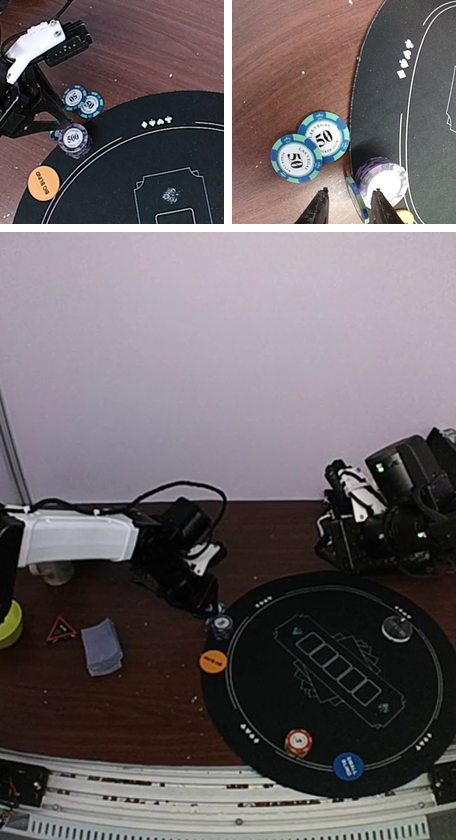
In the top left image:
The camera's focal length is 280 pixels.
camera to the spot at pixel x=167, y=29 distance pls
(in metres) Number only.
0.411

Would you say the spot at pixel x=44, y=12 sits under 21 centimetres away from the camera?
No

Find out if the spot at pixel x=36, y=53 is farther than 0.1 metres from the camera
Yes

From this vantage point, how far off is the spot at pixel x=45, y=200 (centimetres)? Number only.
35.4

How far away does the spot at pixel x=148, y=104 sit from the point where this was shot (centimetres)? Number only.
37.2

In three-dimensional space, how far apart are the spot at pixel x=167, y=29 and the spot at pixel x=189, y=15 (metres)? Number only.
0.045

